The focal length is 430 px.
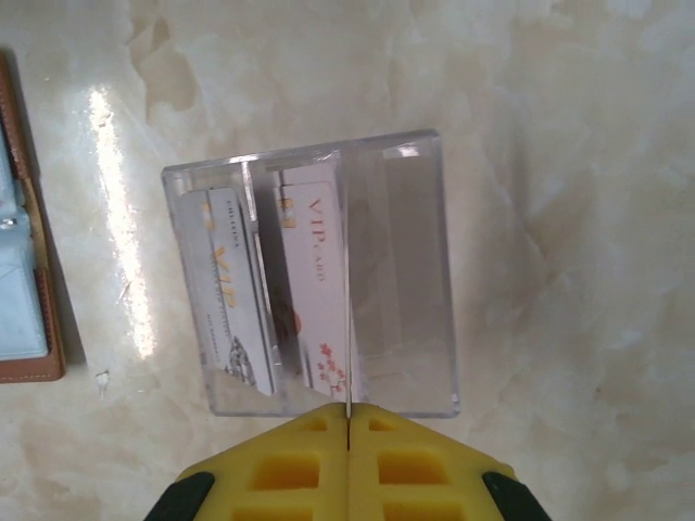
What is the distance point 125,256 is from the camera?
212 mm

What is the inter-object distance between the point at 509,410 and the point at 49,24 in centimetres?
28.9

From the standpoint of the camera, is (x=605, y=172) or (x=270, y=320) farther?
(x=605, y=172)

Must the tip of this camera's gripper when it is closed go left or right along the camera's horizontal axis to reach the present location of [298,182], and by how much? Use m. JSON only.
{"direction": "left", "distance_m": 0.018}

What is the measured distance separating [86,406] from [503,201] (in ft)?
0.797

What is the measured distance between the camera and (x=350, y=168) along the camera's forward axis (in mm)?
196

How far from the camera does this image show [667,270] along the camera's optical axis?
20.6 cm

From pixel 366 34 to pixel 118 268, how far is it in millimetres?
163

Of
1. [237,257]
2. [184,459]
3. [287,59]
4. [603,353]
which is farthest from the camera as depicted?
[184,459]

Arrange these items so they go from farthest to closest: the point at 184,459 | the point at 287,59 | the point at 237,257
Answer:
1. the point at 184,459
2. the point at 287,59
3. the point at 237,257

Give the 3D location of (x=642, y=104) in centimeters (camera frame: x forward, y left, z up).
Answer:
(19.0, -13.3, 7.2)

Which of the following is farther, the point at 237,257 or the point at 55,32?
the point at 55,32

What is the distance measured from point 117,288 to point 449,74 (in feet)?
0.626

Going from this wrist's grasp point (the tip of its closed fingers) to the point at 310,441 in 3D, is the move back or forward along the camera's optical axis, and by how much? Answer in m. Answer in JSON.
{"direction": "back", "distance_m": 0.020}

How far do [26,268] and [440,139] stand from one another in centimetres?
20.6

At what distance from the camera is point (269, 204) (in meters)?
0.161

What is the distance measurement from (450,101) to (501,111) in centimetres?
2.4

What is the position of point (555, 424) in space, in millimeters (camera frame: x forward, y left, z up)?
(225, -110, -85)

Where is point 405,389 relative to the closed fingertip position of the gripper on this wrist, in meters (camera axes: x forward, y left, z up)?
(0.122, -0.029, -0.027)

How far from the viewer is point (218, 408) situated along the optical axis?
0.741 feet

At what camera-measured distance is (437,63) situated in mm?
189

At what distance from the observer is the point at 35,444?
0.776 ft

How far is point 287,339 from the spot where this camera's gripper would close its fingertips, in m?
0.090

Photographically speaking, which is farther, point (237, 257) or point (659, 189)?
point (659, 189)

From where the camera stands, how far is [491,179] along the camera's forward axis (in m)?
0.199

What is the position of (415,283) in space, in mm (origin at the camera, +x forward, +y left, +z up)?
(205, -32, -9)

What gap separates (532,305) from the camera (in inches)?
8.33
